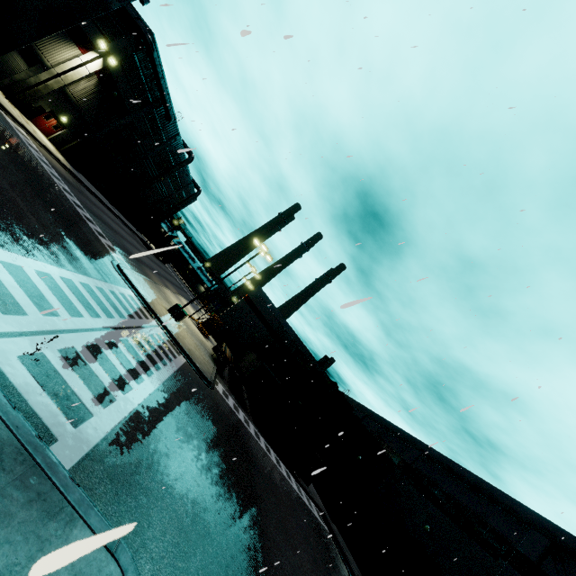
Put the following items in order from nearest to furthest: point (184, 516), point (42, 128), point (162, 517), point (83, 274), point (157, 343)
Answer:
point (162, 517) → point (184, 516) → point (83, 274) → point (157, 343) → point (42, 128)

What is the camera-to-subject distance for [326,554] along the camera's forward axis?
55.4ft

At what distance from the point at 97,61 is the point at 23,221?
2723cm

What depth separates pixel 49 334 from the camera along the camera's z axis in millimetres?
7324

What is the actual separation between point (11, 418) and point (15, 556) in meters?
1.89

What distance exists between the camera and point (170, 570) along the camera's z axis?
5555 millimetres

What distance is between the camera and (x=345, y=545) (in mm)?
22891

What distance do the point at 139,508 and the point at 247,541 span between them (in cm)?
512

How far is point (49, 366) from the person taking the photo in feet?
21.3

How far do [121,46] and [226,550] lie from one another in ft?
131

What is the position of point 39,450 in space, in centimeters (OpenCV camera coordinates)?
(-382, 250, 443)

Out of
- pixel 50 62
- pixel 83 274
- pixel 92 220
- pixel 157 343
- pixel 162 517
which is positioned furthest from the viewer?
pixel 50 62

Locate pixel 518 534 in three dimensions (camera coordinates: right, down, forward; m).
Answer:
(13.76, 14.68, 17.17)

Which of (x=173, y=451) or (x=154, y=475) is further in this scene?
(x=173, y=451)

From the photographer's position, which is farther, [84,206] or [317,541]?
[84,206]

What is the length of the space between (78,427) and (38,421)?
3.13 feet

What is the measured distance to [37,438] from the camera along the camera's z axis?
14.9ft

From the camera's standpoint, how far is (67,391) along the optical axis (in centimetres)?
648

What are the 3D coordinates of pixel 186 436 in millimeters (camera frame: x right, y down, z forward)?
(-3730, 5487, 10609)

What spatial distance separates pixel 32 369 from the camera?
596cm

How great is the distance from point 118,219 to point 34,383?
150 ft

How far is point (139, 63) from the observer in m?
31.0

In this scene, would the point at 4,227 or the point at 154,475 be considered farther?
the point at 4,227
